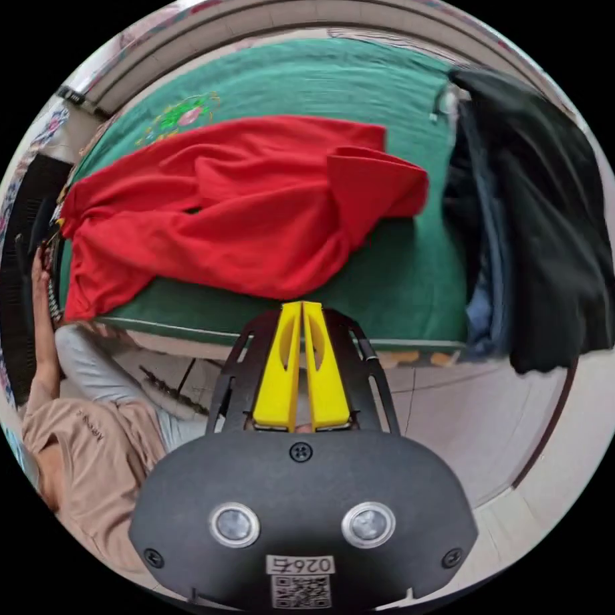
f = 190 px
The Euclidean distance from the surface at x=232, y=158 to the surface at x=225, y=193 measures 7.2 cm.
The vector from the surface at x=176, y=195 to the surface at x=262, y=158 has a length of 17.3 cm.
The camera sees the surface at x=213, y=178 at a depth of 23.4 cm.
